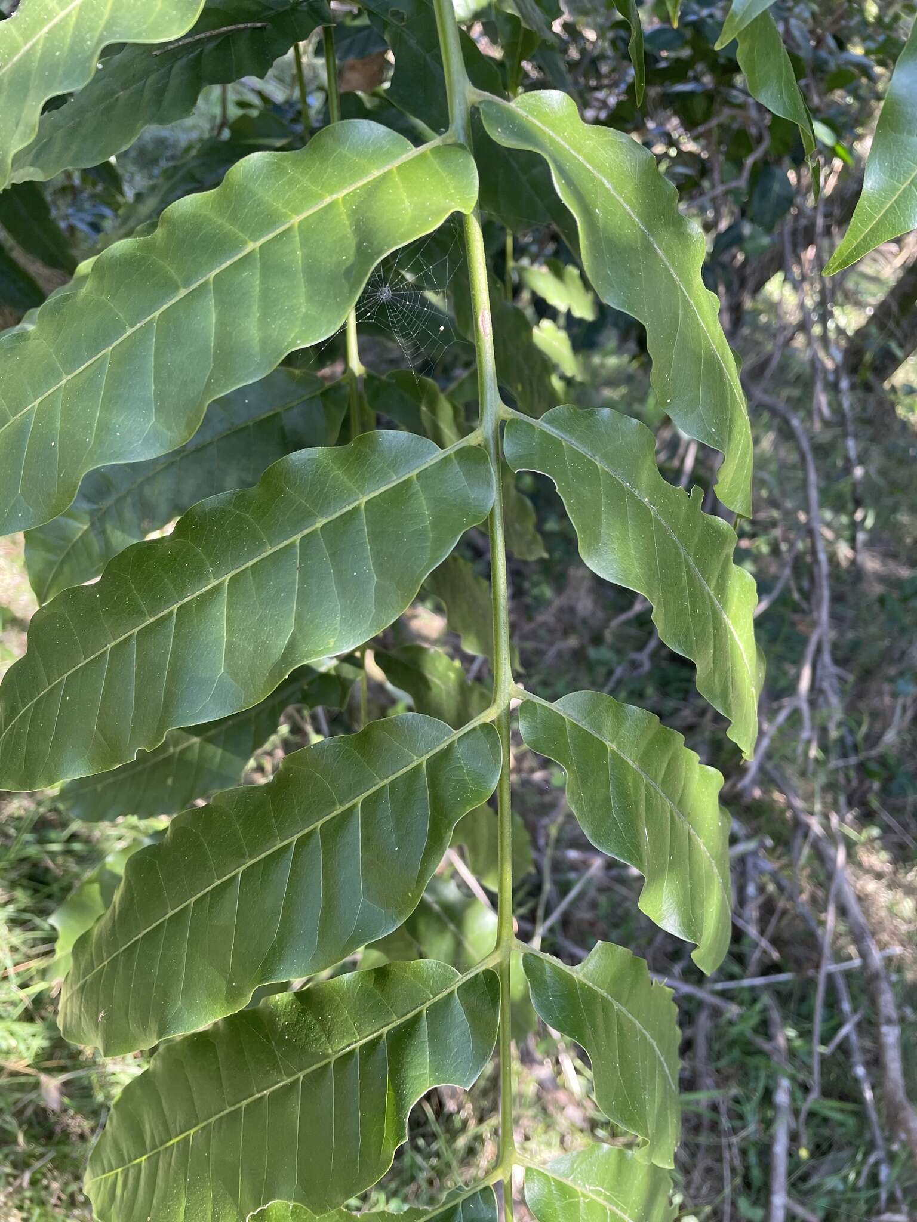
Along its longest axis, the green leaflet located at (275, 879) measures 0.14 m.
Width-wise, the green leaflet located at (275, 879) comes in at 0.05 m.
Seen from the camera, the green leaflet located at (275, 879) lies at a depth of 0.35 m.
